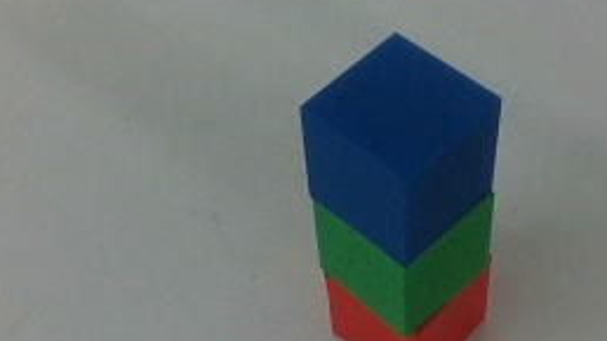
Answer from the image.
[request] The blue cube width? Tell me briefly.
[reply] The estimated width of the blue cube is 7 cm.
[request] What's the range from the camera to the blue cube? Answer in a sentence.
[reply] The photo places the blue cube at a depth of 35 cm.
